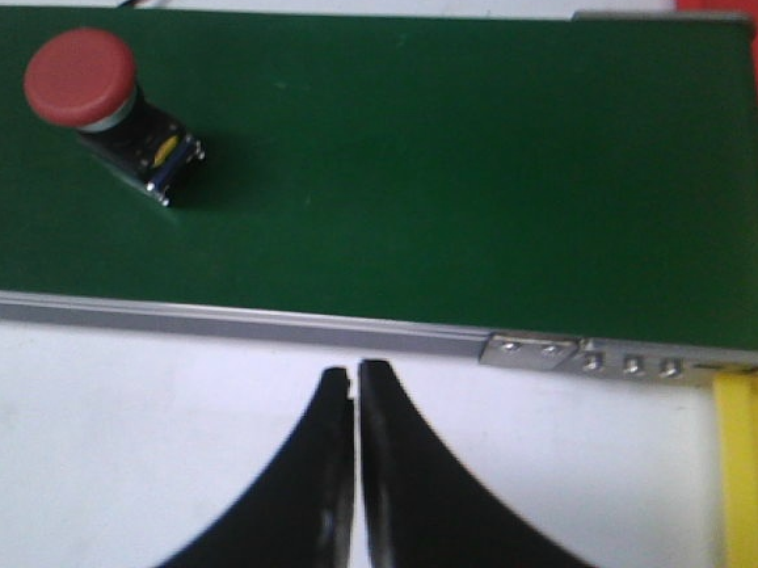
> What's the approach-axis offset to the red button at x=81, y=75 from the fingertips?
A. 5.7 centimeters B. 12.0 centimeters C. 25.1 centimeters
B
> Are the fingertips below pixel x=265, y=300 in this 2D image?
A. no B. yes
B
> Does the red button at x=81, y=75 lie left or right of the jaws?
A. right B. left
B
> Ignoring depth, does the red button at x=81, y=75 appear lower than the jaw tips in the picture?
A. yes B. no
B
